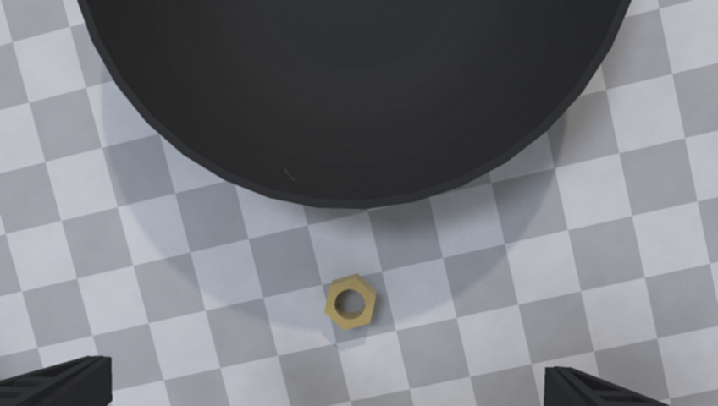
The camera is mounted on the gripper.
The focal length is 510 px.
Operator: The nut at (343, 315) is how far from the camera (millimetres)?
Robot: It's roughly 211 millimetres from the lens.
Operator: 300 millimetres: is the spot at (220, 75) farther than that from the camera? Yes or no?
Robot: No.
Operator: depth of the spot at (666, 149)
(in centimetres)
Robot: Approximately 20.6 centimetres.
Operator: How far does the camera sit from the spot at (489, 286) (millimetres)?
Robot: About 214 millimetres from the camera.
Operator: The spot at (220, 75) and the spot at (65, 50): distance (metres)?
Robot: It comes to 0.076 metres.
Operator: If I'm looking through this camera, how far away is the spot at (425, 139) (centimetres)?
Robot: That's 18.8 centimetres.
